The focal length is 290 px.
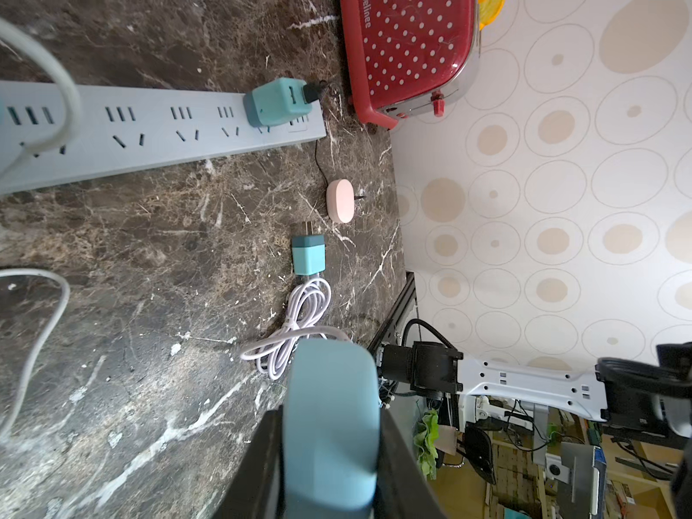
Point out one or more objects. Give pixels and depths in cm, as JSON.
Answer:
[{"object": "pink case", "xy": [341, 200], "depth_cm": 41.9}, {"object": "grey power strip", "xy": [161, 130], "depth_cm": 18.5}]

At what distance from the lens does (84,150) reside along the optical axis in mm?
148

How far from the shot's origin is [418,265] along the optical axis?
84.0cm

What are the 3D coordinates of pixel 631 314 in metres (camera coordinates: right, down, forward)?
(0.616, 0.111, 0.675)

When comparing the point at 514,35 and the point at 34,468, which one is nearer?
the point at 34,468

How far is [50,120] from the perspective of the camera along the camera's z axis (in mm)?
136

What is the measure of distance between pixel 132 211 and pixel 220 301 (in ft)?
0.330

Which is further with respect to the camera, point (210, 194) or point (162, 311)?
point (210, 194)

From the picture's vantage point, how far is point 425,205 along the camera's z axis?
775mm

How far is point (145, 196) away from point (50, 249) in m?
0.065

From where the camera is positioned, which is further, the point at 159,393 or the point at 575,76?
the point at 575,76

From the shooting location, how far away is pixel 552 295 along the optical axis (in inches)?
28.64

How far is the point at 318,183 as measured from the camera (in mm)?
414

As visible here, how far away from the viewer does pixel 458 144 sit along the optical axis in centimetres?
69.5

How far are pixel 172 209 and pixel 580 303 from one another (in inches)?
33.18

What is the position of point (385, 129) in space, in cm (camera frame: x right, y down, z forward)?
(8.4, -26.9, 65.2)

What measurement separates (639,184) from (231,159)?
2.435 ft

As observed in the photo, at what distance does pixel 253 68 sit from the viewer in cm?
30.3
